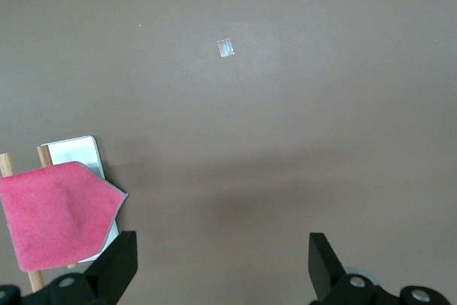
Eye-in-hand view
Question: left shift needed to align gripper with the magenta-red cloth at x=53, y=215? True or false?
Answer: true

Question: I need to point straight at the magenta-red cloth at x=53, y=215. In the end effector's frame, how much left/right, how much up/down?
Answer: left: 28.3 cm, down: 9.7 cm

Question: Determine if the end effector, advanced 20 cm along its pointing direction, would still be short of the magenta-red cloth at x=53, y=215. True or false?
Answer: true

